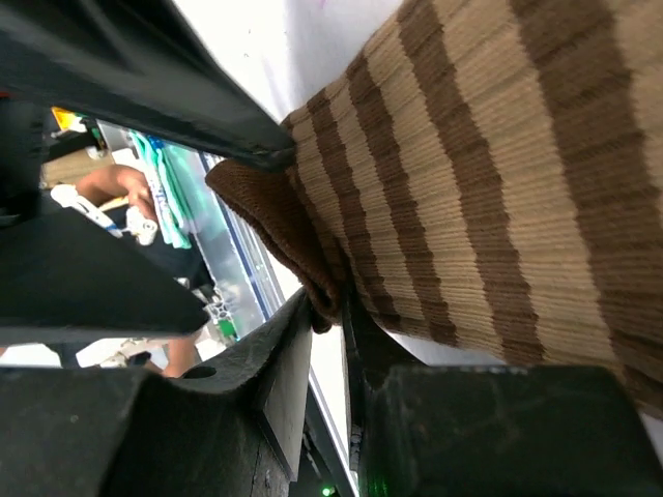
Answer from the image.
Operator: The point at <285, 217> or the point at <251, 356>: which one is farther away from the camera?
Robot: The point at <285, 217>
Operator: In this picture, how far from the camera is the point at <263, 397>?
Robot: 0.064 m
Operator: how far away is the point at <167, 137> from the camera in this shot
Robot: 0.084 m
Operator: please estimate depth for the point at <546, 224>
Robot: 0.067 m
Operator: Of the point at <387, 328> and the point at <178, 28>, is the latter farther from the camera?
Robot: Nope
Operator: Judging from the image, how far is the point at <251, 356> from the point at <285, 217>?
Robot: 0.054 m
Operator: what's the real distance the point at <546, 224> to the point at <263, 397>
Robot: 0.054 m
